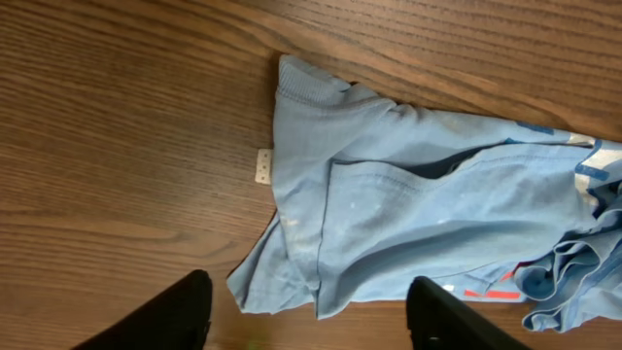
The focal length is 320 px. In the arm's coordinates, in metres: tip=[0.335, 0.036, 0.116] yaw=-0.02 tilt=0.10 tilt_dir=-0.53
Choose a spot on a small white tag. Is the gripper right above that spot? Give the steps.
Small white tag: at (264, 155)
Spot straight below the gripper: (294, 140)
Error right in the picture: about -0.020 m
Error up in the picture: about -0.013 m
Picture right, in the arm's axes = (cos(yaw), sin(yaw)) = (cos(-0.02), sin(-0.02)) = (1.000, -0.020)
Picture up, in the arm's axes = (-sin(yaw), cos(yaw)) = (0.020, 1.000)
Move = error right * picture right + error up * picture up = -0.020 * (1.000, -0.020) + (-0.013) * (0.020, 1.000) = (-0.020, -0.013) m
Target = tip + move = (0.335, 0.036) + (-0.020, -0.013) = (0.315, 0.023) m
Distance to move = sqrt((-0.020)^2 + (-0.013)^2) = 0.024 m
Lined up (within 0.02 m)? 0.024 >= 0.02, so no
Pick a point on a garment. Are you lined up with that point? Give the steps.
Garment: at (443, 195)
Spot straight below the gripper: (294, 140)
Error right in the picture: about 0.104 m
Error up in the picture: about -0.042 m
Picture right, in the arm's axes = (cos(yaw), sin(yaw)) = (cos(-0.02), sin(-0.02)) = (1.000, -0.020)
Picture up, in the arm's axes = (-sin(yaw), cos(yaw)) = (0.020, 1.000)
Move = error right * picture right + error up * picture up = 0.104 * (1.000, -0.020) + (-0.042) * (0.020, 1.000) = (0.103, -0.044) m
Target = tip + move = (0.335, 0.036) + (0.103, -0.044) = (0.438, -0.008) m
Distance to move = sqrt(0.103^2 + (-0.044)^2) = 0.112 m
Lined up (within 0.02 m)? 0.112 >= 0.02, so no
